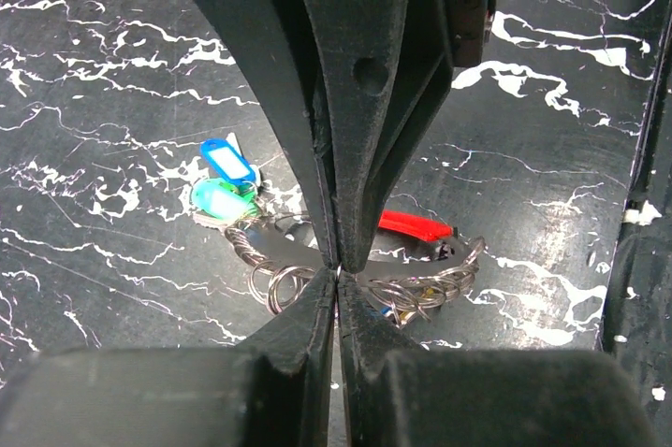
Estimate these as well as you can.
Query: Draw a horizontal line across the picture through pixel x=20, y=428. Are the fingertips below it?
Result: no
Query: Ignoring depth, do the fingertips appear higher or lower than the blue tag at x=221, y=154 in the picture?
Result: lower
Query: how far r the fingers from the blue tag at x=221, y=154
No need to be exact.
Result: 16cm
